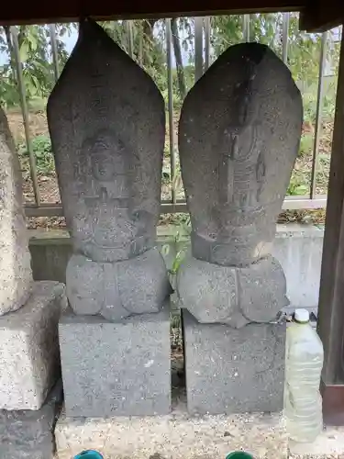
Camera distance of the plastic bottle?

1.83 m.

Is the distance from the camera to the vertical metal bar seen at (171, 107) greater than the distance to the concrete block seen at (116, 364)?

Yes.

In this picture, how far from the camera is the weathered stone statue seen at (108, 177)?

1.59 m.

